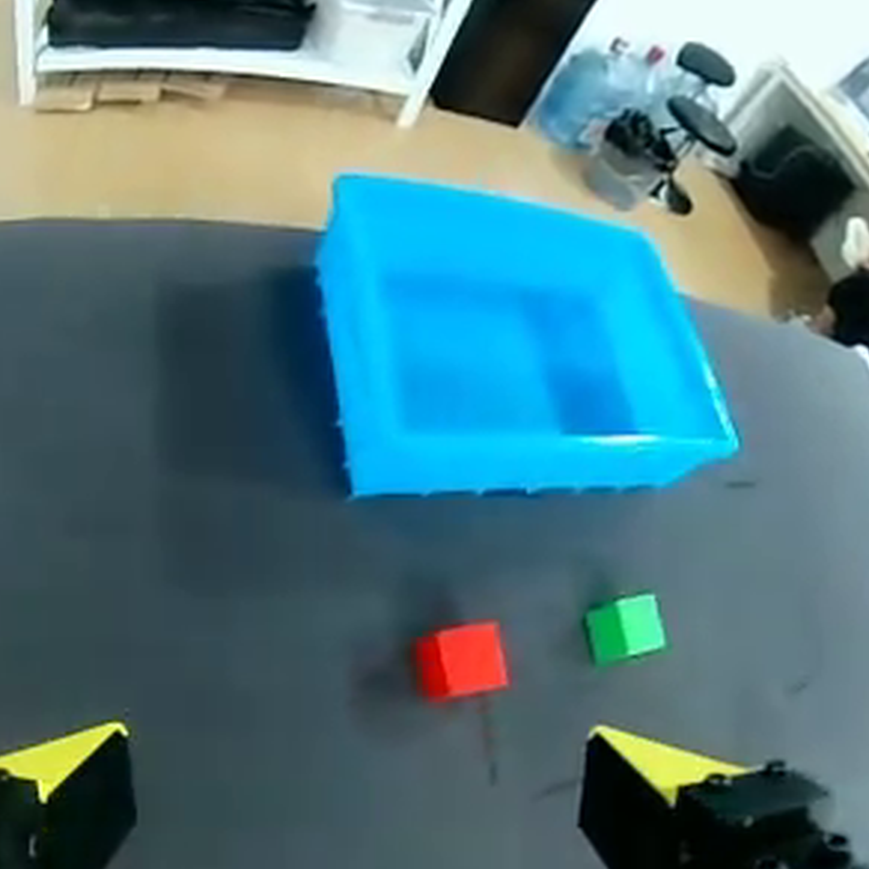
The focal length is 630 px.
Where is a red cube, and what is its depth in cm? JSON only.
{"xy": [462, 662], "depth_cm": 26.7}
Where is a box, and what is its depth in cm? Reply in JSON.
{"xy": [525, 447], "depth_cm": 26.9}
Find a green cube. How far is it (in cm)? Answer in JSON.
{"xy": [626, 629], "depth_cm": 29.8}
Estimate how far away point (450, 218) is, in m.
0.333
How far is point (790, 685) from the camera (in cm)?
35.9
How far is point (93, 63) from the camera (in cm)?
120.2
